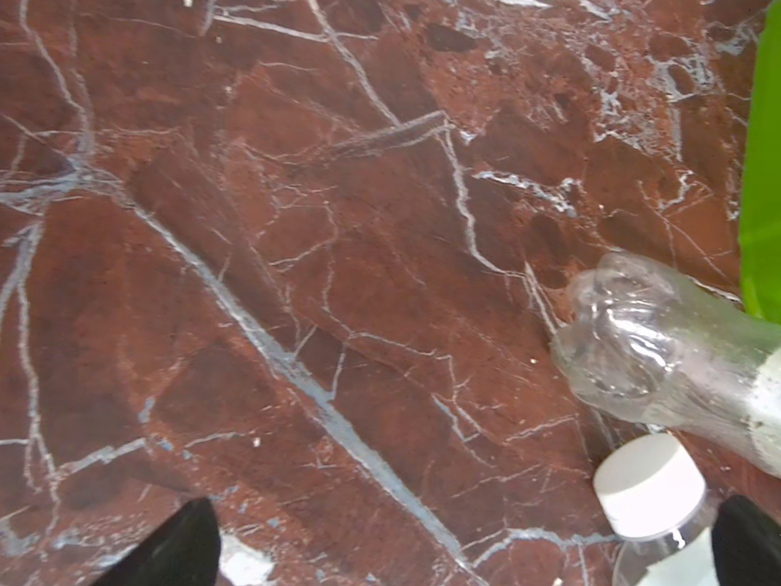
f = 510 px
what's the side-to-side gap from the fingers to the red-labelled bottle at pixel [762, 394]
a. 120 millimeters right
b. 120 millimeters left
a
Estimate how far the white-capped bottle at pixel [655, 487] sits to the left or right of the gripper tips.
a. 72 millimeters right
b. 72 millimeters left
a
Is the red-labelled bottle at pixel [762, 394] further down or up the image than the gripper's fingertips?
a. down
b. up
b
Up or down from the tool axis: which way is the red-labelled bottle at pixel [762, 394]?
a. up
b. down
b
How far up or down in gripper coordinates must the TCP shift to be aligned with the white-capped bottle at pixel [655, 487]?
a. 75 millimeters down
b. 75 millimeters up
a
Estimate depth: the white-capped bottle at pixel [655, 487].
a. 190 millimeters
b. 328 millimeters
a
